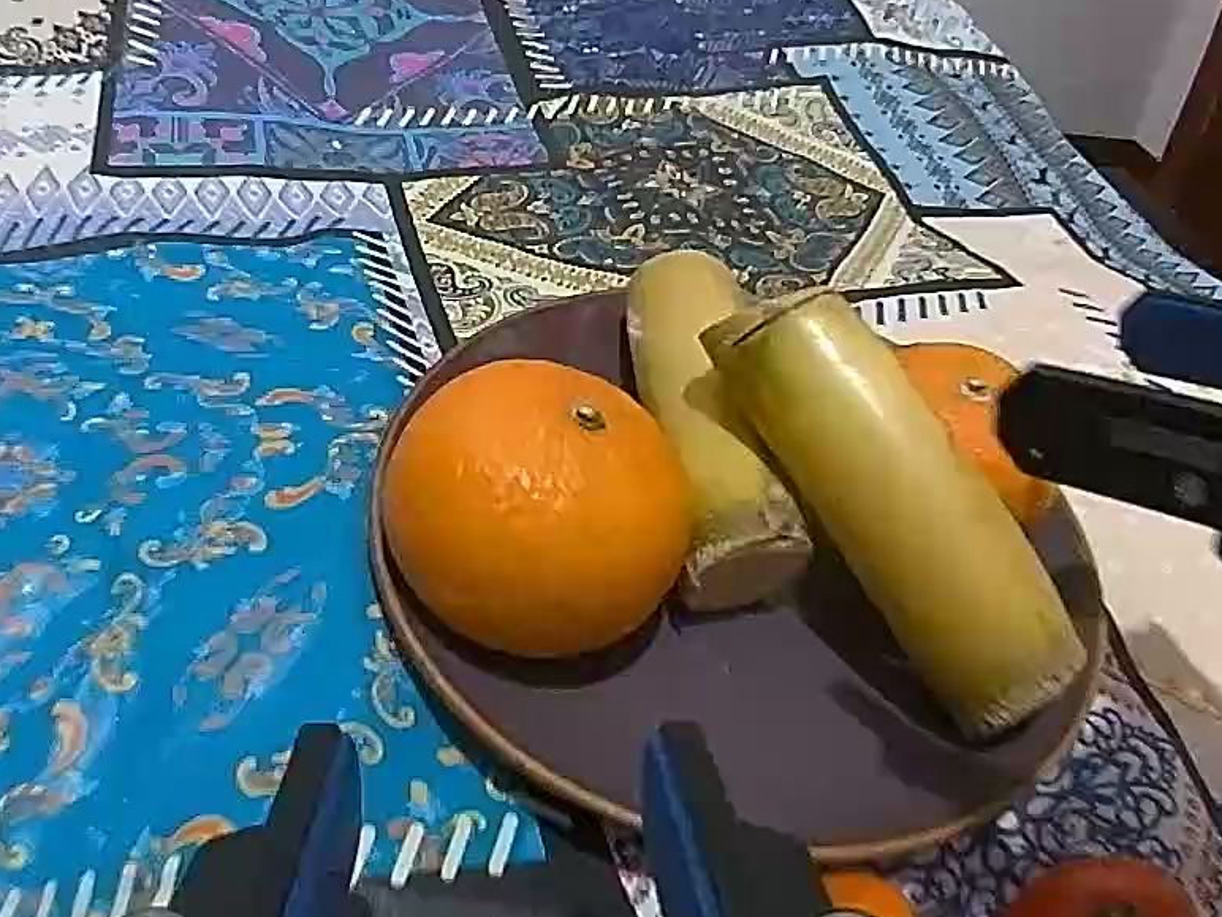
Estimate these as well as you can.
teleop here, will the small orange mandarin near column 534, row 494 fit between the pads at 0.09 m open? yes
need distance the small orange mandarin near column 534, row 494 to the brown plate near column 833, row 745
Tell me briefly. Roughly 0.092 m.
